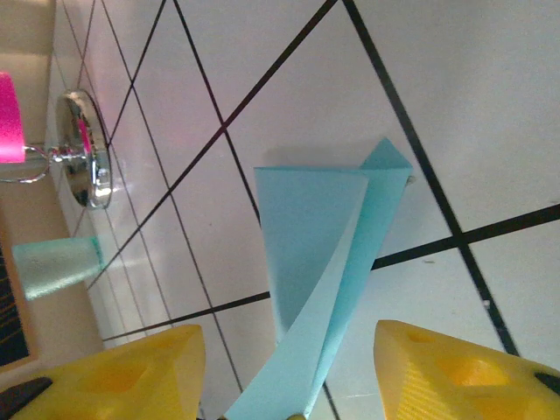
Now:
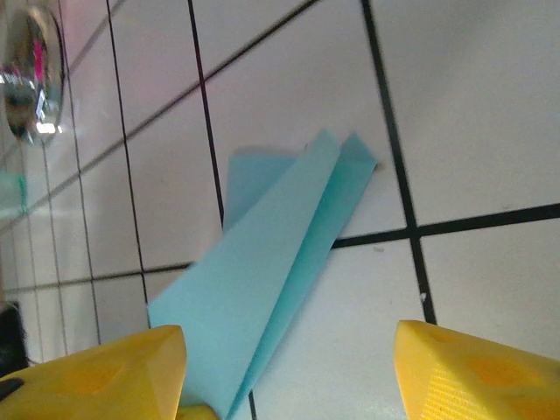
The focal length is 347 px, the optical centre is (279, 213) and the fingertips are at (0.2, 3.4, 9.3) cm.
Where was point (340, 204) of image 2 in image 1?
[379, 220]
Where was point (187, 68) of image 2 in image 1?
[208, 117]
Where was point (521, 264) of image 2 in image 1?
out of view
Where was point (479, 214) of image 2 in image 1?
[526, 213]
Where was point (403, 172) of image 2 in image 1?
[437, 182]
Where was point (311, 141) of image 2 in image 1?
[337, 162]
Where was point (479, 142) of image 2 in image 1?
[509, 139]
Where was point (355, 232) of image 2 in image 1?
[399, 247]
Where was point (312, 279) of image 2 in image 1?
[363, 295]
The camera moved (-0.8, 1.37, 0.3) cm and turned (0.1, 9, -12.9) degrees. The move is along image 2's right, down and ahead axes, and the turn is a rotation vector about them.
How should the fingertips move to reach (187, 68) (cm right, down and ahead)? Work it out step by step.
Same point in image 1: (208, 117)
Lens distortion: small
Without the rotation = (208, 117) rotated by (-0.1, -9, 12.9) degrees = (174, 94)
Shift in y = 94 - 68 = 26 px
Pixels from centre = 94 - 213 = -119 px
Depth = (focal length * move down - pixels from centre * move ahead) / shift = (347 * 1.37 - (-119) * 0.3) / 26 = (475.39 - (-35.7)) / 26 = 511.09 / 26 = 19.7 cm
Right of the camera = (x - centre x) * depth / focal length = (187 - 279) * 19.7 / 347 = -5.2 cm
Down from the camera = (y - centre y) * depth / focal length = (68 - 213) * 19.7 / 347 = -8.2 cm
Offset = (right, down, depth) - fingertips = (-5.2, -8.2, 19.7) - (0.2, 3.4, 9.3) = (-5.4, -11.6, 10.4) cm
Would closing now pinch that exact spot? no
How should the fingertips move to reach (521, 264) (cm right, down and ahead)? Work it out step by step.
Same point in image 1: out of view, so can't triangulate
Depth by eye ≈ 9.9 cm
Right of the camera = (x - centre x) * depth / focal length = (521 - 279) * 9.9 / 347 = 6.9 cm
Down from the camera = (y - centre y) * depth / focal length = (264 - 213) * 9.9 / 347 = 1.5 cm
Offset = (right, down, depth) - fingertips = (6.9, 1.5, 9.9) - (0.2, 3.4, 9.3) = (6.7, -1.9, 0.6) cm
Would closing now pinch that exact spot? no
